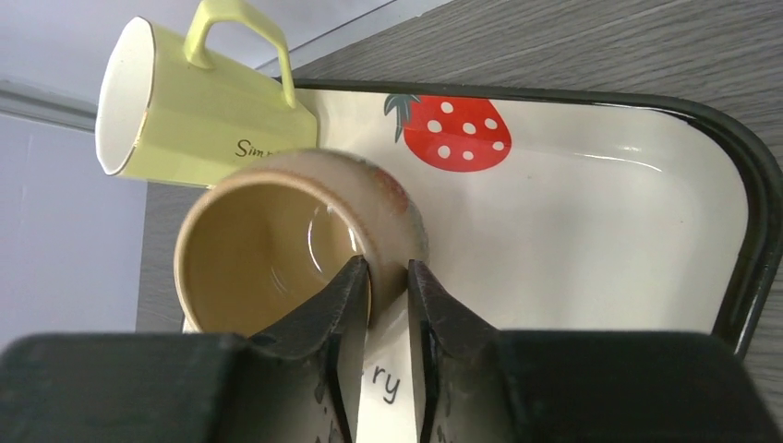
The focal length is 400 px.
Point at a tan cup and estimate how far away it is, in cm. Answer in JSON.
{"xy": [262, 223], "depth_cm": 18.4}
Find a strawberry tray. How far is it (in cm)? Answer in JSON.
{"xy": [596, 197], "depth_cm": 16.0}
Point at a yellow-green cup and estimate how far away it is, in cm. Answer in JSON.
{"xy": [197, 115], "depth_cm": 19.8}
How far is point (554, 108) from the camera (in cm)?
16.7
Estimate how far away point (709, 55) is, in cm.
14.6
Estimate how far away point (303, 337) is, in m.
0.077
